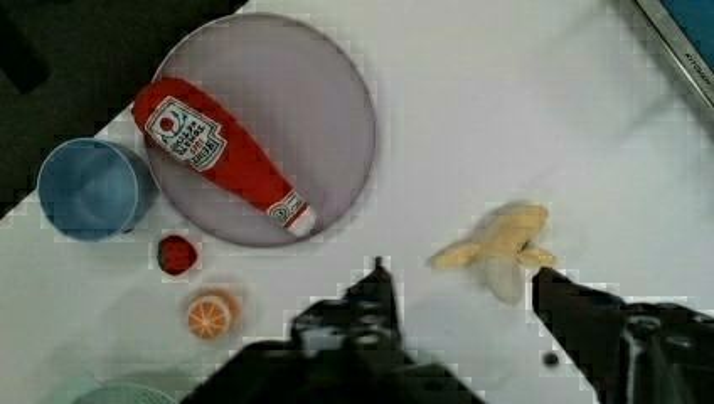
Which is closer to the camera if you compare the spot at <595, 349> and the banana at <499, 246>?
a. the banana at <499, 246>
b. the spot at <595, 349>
b
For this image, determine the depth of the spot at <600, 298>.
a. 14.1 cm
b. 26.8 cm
a
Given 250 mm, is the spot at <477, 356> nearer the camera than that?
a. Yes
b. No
b
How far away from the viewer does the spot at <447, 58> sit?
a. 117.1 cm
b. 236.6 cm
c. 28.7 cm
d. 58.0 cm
d
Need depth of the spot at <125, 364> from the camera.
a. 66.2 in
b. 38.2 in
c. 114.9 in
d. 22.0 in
d
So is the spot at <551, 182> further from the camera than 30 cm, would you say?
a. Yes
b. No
a
